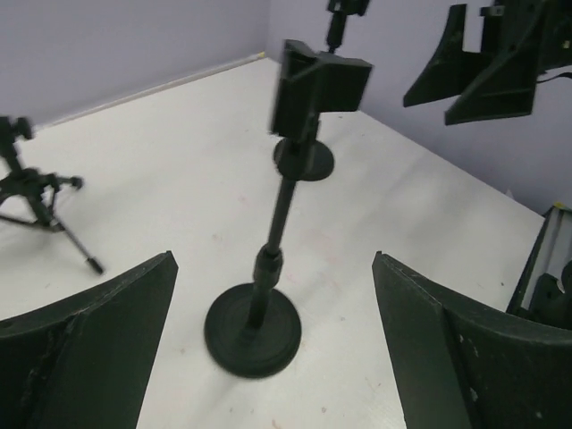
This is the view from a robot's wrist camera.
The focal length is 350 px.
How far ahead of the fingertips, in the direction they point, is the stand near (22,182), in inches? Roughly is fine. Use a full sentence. The forward distance from the fingertips along the approach axis to the stand near (22,182) is 7 inches.
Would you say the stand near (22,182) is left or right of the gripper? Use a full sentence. To bring the tool in line with the stand near (22,182), nudge it left.
